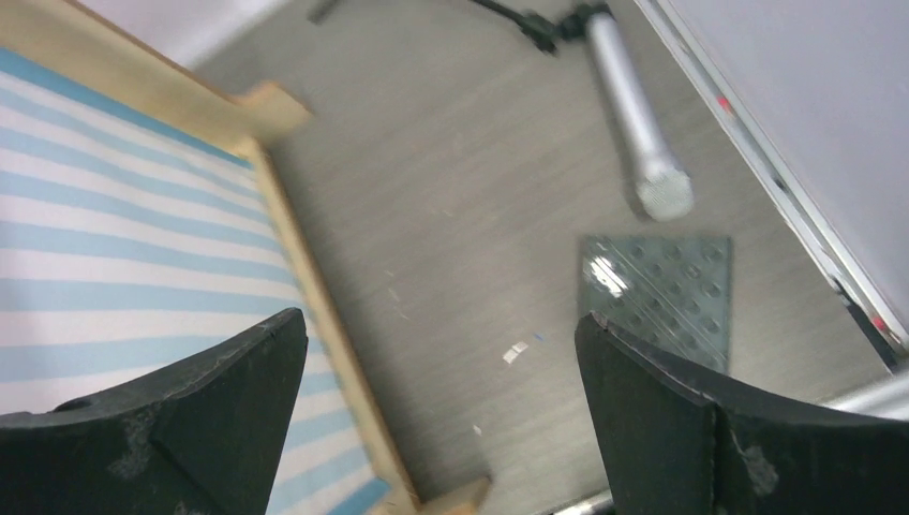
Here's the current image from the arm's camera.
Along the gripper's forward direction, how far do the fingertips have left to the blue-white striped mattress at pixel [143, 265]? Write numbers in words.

One hundred twenty-seven millimetres.

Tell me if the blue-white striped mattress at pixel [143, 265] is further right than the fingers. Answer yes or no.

No.

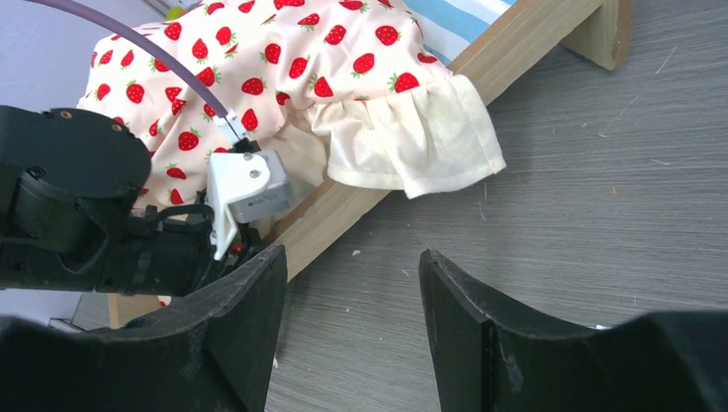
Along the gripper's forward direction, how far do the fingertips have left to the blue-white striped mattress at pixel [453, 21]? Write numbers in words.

Two hundred thirty-three millimetres.

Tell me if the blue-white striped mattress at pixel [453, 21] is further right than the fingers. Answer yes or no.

Yes.

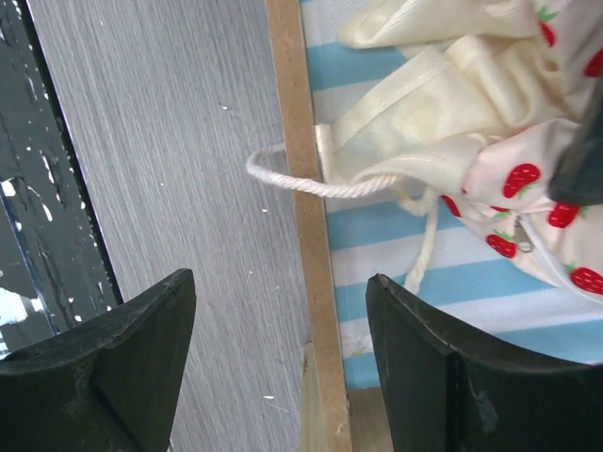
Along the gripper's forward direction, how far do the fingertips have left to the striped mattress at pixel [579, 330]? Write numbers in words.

Twelve millimetres.

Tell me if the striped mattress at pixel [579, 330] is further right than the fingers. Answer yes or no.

Yes.

